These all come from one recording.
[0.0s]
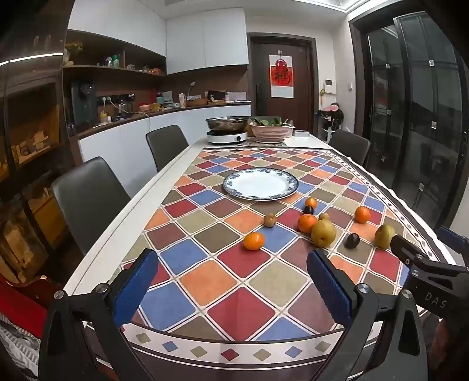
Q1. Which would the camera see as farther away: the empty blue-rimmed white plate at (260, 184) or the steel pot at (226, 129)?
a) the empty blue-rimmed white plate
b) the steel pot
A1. b) the steel pot

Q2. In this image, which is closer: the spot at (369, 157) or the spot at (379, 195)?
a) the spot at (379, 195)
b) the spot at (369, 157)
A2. a) the spot at (379, 195)

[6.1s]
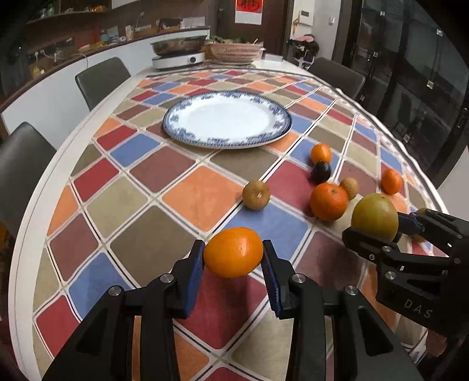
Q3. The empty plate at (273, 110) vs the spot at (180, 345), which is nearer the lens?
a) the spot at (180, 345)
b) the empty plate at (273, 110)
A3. a) the spot at (180, 345)

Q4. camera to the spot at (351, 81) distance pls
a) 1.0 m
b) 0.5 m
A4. b) 0.5 m

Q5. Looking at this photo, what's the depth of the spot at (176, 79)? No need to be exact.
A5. 0.5 m

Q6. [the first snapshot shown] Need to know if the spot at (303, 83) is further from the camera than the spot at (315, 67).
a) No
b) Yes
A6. b) Yes

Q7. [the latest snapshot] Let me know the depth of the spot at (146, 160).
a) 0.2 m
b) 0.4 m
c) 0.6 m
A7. a) 0.2 m

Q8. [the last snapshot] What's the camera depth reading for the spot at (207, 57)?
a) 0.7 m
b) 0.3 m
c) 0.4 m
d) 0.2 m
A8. a) 0.7 m

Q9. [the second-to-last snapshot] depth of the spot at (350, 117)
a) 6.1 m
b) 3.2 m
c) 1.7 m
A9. c) 1.7 m

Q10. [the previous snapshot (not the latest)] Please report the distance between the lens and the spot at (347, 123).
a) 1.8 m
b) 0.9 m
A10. a) 1.8 m

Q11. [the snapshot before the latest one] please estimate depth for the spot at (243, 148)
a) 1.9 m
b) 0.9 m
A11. b) 0.9 m

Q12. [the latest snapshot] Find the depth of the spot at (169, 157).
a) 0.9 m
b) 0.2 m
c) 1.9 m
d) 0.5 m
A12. b) 0.2 m

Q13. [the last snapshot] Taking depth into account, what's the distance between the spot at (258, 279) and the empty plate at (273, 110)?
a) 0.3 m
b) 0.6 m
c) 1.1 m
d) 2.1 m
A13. a) 0.3 m

